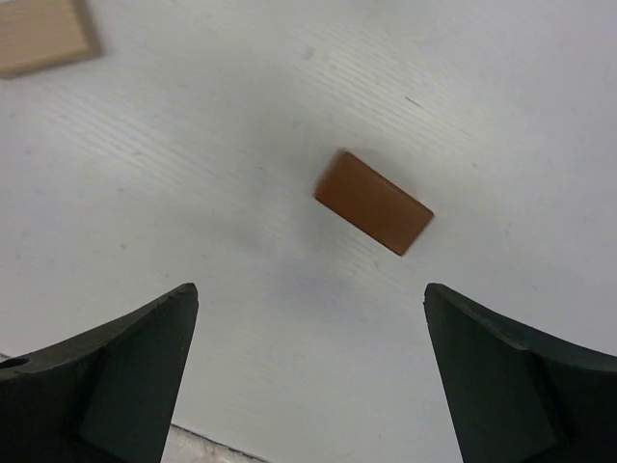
How long is the brown block at its longest point?
Answer: Approx. 5.9 cm.
Planning a pinch grasp on the brown block: how wide is it?
Answer: Approx. 2.8 cm.
What's the z-distance of the tan bar from the camera?
Answer: Approx. 18.6 cm.
